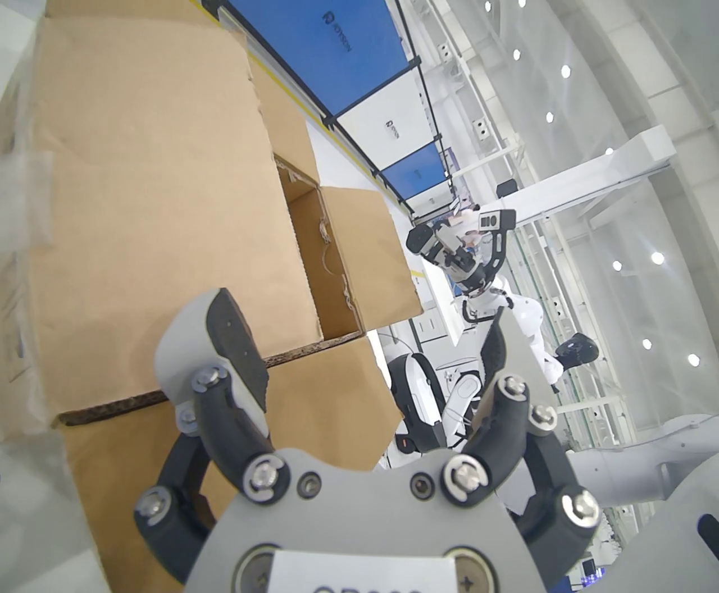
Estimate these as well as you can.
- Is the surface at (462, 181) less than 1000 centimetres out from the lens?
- yes
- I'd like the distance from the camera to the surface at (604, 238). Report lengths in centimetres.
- That's 503.3 centimetres.
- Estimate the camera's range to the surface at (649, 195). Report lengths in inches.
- 146.3 inches.
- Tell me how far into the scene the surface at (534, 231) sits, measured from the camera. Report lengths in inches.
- Roughly 242.8 inches from the viewpoint.
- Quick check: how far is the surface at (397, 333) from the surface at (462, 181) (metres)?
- It's about 4.397 metres.
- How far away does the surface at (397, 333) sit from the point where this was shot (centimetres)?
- Close to 286.4 centimetres.
